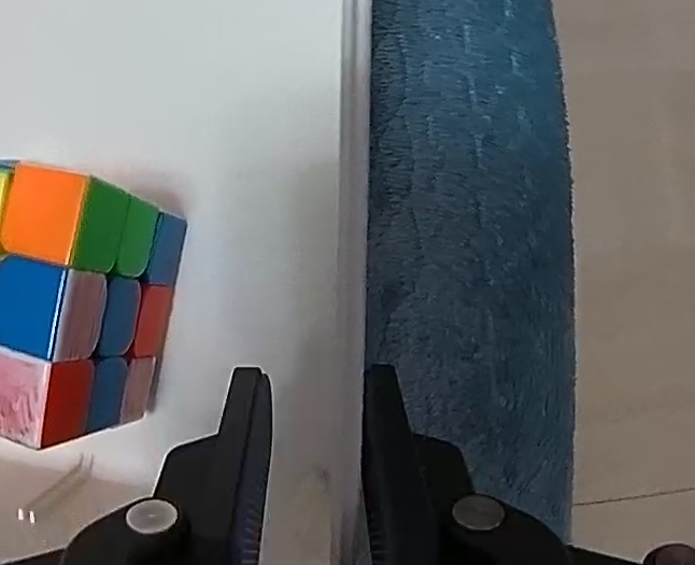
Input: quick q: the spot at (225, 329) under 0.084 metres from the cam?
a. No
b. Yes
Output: a
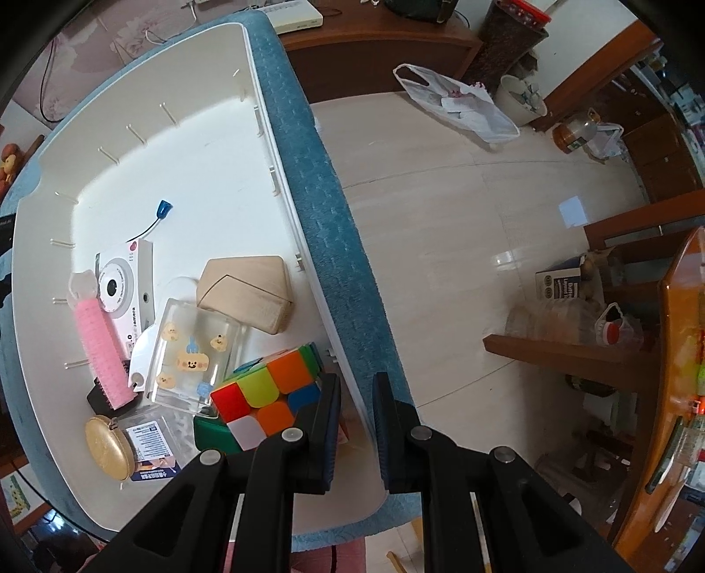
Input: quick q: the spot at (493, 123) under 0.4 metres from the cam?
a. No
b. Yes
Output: a
